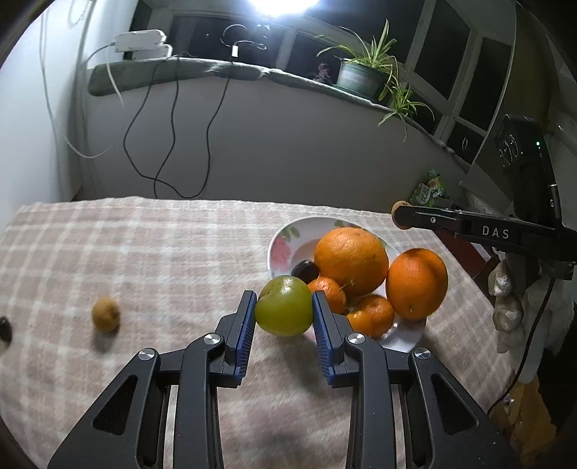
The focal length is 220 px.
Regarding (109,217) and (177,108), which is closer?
(109,217)

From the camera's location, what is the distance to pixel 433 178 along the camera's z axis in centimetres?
74.4

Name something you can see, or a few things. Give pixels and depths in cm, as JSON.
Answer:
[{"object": "green fruit", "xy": [284, 306], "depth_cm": 10.7}, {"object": "dark fruit", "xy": [305, 271], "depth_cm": 19.3}, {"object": "worktop", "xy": [162, 253], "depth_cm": 20.2}, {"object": "small brown fruit", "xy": [105, 313], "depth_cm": 12.1}, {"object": "flowered plate", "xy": [285, 235], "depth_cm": 22.7}]

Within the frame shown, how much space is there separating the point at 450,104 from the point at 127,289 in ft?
7.804

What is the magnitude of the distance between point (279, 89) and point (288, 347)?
521 mm

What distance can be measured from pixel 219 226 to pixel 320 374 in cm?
19.2

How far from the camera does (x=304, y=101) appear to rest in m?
0.478

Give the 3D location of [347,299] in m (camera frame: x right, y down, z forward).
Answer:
(0.053, 0.050, 0.177)

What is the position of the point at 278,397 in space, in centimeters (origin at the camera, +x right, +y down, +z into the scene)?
(-0.4, 11.5, 13.4)

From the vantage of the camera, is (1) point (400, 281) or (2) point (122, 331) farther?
(1) point (400, 281)

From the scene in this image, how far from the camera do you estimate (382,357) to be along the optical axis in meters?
0.066

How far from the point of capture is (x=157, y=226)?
0.225 metres

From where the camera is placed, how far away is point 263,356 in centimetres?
15.7

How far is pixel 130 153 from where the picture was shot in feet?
1.327

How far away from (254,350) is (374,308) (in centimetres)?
10.5

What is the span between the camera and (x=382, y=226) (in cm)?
36.8

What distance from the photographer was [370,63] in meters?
0.466

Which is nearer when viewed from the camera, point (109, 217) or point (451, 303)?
point (109, 217)
